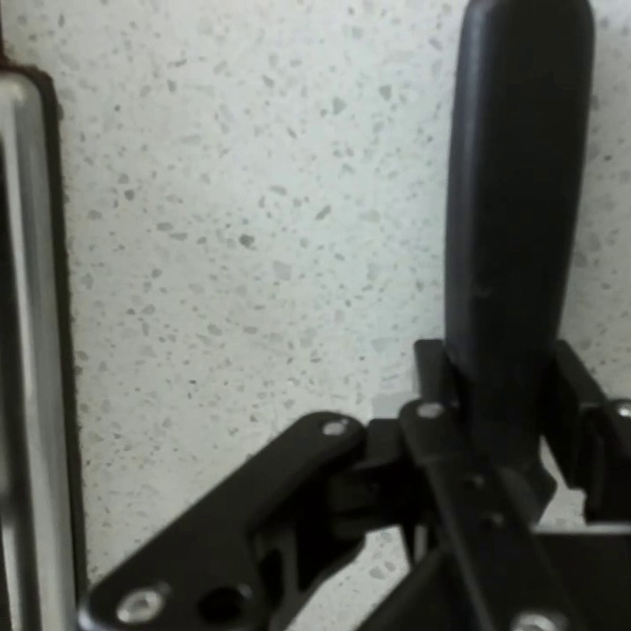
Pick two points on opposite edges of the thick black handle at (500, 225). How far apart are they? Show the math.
Physical span ≈ 2.7 cm
Edges: (446, 220), (572, 232)
Apparent span = √((572 - 446)² + (232 - 220)²) = 127 px
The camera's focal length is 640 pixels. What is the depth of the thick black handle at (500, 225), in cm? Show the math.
Depth = focal length × physical span / apparent span = 640 × 2.7 / 127 = 13.6 cm
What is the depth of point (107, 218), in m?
0.175
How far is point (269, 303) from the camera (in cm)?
17.6
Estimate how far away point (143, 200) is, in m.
0.172
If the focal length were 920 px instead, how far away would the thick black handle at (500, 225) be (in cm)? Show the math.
Depth = focal length × physical span / apparent span = 920 × 2.7 / 127 = 19.6 cm
